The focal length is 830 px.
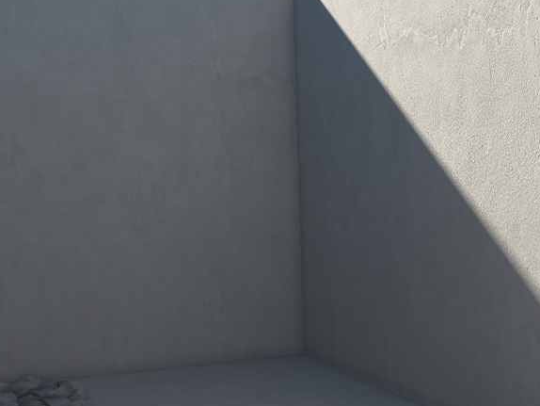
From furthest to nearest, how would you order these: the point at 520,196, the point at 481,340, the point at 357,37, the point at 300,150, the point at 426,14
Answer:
the point at 300,150, the point at 357,37, the point at 426,14, the point at 481,340, the point at 520,196

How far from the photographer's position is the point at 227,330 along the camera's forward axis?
5669 mm

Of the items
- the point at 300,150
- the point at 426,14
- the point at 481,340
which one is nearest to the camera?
the point at 481,340

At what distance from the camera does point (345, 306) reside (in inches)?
205

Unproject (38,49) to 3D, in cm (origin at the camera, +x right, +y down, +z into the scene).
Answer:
(-146, -97, 523)

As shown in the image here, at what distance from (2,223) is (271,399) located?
2010mm

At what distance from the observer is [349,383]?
4.90 m

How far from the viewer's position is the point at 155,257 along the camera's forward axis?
18.0ft

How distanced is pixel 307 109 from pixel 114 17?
4.64 feet

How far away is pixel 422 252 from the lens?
4330 millimetres

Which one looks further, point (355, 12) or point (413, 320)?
point (355, 12)

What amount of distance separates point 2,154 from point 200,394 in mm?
1928

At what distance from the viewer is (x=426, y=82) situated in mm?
4237

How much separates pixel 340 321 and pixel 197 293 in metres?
0.99

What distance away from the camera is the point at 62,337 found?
17.3 ft

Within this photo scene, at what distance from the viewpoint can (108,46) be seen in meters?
5.39

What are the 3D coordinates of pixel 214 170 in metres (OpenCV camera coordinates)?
(-0.38, -0.22, 5.64)

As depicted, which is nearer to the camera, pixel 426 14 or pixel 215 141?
pixel 426 14

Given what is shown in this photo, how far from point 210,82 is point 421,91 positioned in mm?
1811

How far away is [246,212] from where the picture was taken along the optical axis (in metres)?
5.72

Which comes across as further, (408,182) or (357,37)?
(357,37)

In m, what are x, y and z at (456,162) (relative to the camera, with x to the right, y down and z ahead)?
(0.90, -0.19, 4.01)

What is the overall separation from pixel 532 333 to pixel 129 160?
115 inches
